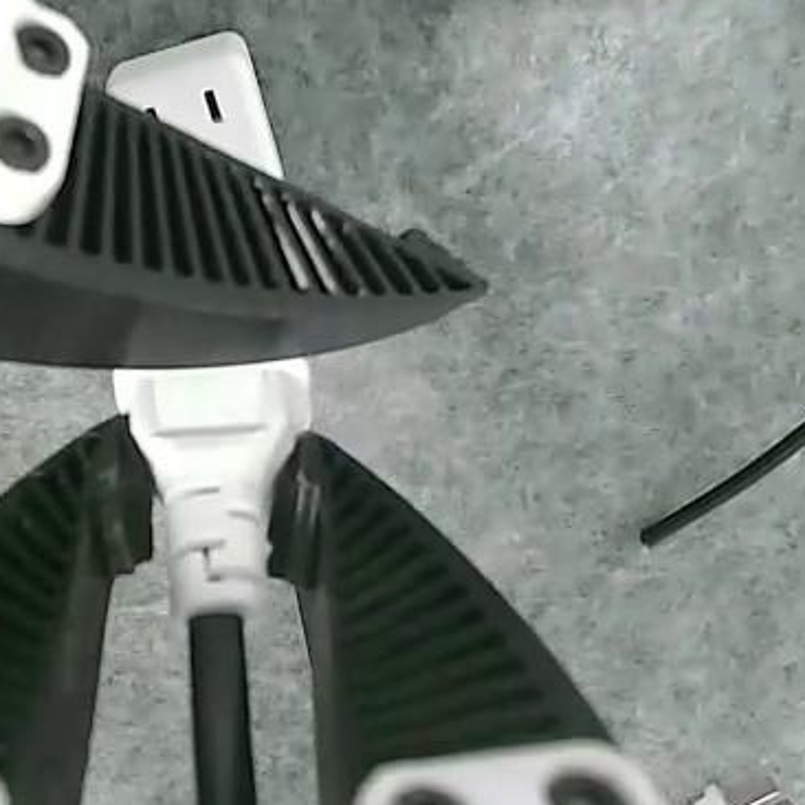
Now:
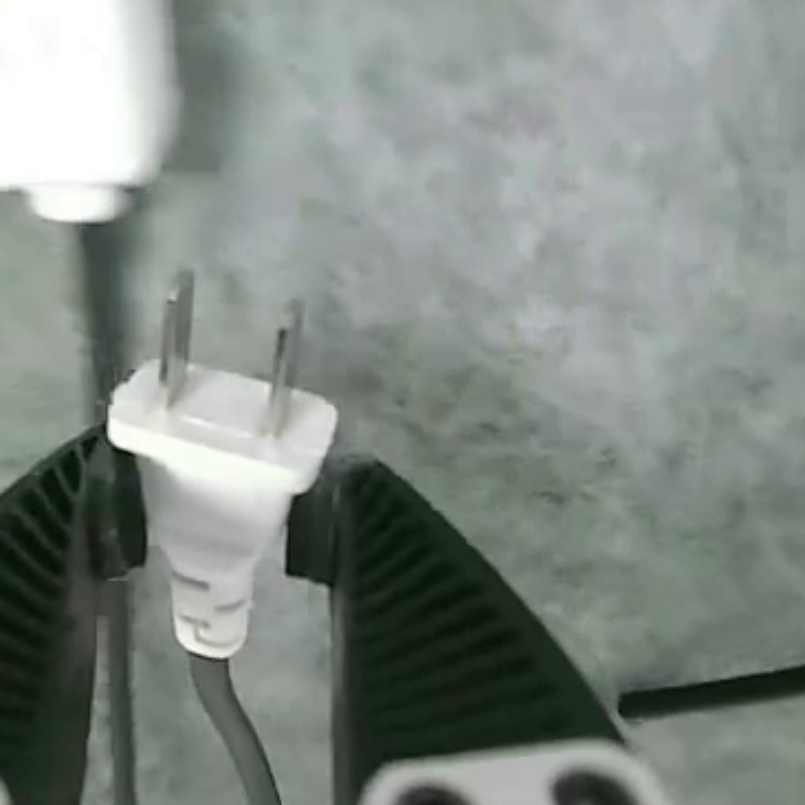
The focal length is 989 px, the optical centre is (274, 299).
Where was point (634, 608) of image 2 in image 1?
[641, 466]
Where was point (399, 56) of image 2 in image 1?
[421, 167]
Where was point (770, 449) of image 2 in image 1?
[689, 338]
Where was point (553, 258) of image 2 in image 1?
[534, 257]
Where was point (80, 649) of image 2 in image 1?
on the gripper
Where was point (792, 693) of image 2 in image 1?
[754, 494]
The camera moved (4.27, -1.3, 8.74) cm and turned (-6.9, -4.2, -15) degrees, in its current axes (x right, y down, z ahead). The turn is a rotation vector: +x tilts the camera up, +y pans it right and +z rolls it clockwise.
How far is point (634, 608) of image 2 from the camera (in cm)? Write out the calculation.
In image 1: (641, 466)
Lens distortion: small
Without the rotation = (641, 466) rotated by (6.9, 4.2, 15) degrees = (676, 449)
Parallax in y = 449 − 608 = -159 px
Pixels from centre = 449 − 299 = 150 px
Depth = (focal length × move down − pixels from centre × move ahead) ÷ parallax = (989 × (-1.3) − 150 × 8.74) ÷ (-159) = (-1285.7 − 1311) ÷ (-159) = -2596.7 ÷ (-159) = 16.3 cm
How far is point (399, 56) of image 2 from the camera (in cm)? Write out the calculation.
In image 1: (421, 167)
Lens distortion: small
Without the rotation = (421, 167) rotated by (6.9, 4.2, 15) degrees = (546, 96)
Parallax in x = 546 − 399 = 147 px
Pixels from centre = 546 − 274 = 272 px
Depth = (focal length × move right − pixels from centre × move ahead) ÷ parallax = (989 × 4.27 − 272 × 8.74) ÷ 147 = (4223.03 − 2377.28) ÷ 147 = 1845.75 ÷ 147 = 12.6 cm
